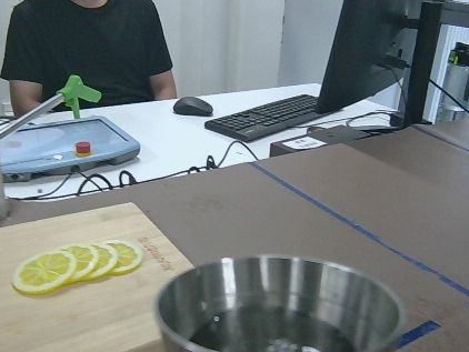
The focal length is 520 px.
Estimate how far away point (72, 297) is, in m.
0.460
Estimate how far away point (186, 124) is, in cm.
128.3
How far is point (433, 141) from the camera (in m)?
0.966
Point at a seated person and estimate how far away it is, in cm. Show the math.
Position in the image: (89, 29)
Endpoints: (10, 19), (153, 4)
Apparent size = √((153 − 10)² + (19 − 4)²) = 144 px
Physical size ≈ 43.1 cm
Distance = focal length × physical size ÷ apparent size = 520 × 43.1 ÷ 144 = 155.6 cm
